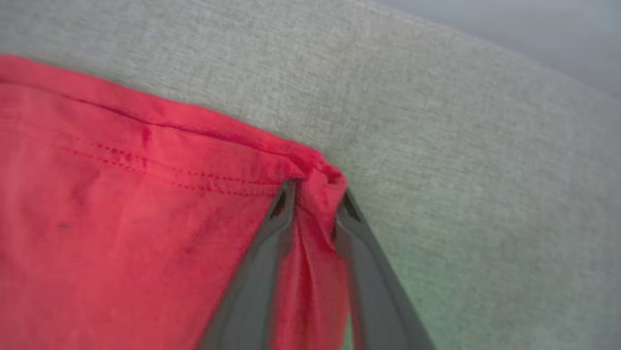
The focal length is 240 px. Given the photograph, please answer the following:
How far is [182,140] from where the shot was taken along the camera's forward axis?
10.3cm

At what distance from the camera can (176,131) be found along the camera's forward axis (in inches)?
4.06

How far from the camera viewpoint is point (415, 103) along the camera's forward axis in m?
0.10
